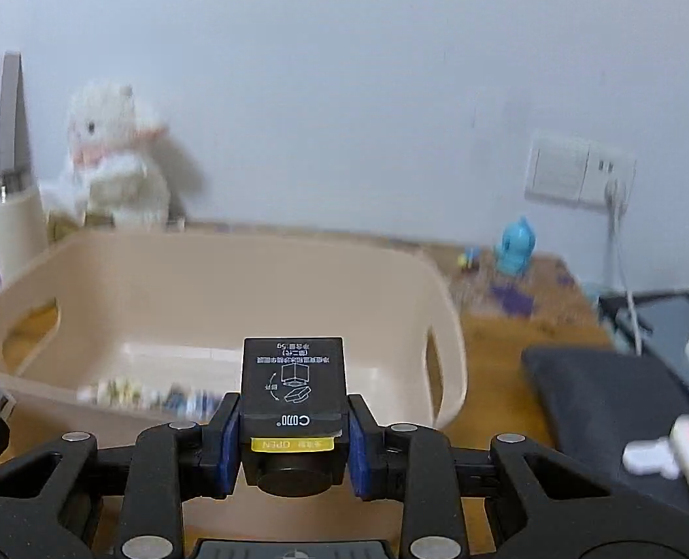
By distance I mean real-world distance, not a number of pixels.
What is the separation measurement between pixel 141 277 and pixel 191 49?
1.261 feet

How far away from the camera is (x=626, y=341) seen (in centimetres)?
57.8

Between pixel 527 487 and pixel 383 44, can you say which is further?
pixel 383 44

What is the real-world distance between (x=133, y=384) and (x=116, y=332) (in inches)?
3.20

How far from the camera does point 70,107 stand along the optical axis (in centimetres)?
55.2

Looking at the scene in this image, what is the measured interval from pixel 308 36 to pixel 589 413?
21.46 inches

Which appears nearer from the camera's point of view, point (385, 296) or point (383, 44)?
point (385, 296)

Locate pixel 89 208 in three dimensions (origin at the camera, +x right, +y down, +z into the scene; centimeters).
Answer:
(-31.4, -9.1, 54.5)

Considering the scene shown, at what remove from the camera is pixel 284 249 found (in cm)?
38.2

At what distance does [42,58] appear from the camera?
1.992 feet

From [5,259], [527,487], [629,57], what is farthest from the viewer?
[629,57]

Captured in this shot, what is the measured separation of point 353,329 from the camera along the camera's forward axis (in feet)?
1.330

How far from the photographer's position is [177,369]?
0.403 metres

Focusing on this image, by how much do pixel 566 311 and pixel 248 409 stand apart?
522 millimetres

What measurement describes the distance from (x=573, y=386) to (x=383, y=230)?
1.333ft

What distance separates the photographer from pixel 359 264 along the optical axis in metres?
0.383

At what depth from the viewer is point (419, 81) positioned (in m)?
0.607

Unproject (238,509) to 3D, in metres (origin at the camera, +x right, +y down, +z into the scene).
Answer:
(-0.054, 0.122, 0.235)

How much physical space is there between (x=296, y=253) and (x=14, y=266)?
0.318 metres

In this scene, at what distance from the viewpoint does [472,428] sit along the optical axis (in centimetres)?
37.3

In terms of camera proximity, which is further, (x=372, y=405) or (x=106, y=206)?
(x=106, y=206)

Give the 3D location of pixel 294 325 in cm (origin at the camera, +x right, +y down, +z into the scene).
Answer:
(-4.2, 3.9, 40.8)

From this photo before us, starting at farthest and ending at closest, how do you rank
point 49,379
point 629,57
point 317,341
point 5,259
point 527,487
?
point 629,57, point 5,259, point 49,379, point 317,341, point 527,487
